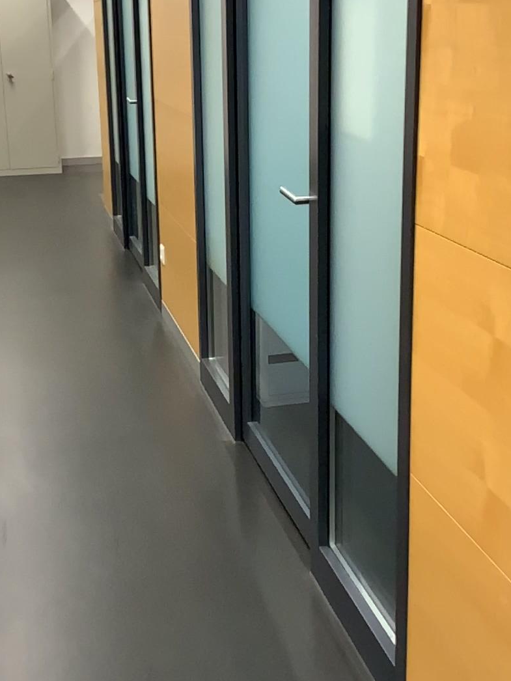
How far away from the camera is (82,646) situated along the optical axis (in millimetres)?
2521

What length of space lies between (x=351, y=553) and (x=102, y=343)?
84.5 inches

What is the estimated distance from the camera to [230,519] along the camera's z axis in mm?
3144

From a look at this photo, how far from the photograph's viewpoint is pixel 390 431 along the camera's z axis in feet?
7.33

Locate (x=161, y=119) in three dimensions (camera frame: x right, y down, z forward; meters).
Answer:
(-0.44, -1.03, 4.75)

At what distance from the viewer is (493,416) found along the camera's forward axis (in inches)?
66.3

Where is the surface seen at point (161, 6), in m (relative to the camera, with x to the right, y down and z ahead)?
(-0.42, -1.49, 4.54)

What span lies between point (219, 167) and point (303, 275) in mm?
714

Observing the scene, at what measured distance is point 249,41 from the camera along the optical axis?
318 cm

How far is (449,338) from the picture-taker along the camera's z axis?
1.83 m

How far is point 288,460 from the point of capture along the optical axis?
11.6ft

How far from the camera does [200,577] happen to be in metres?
2.82

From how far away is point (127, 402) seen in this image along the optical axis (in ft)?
13.3

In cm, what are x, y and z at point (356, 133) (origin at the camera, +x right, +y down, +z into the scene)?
(21, -44, 219)
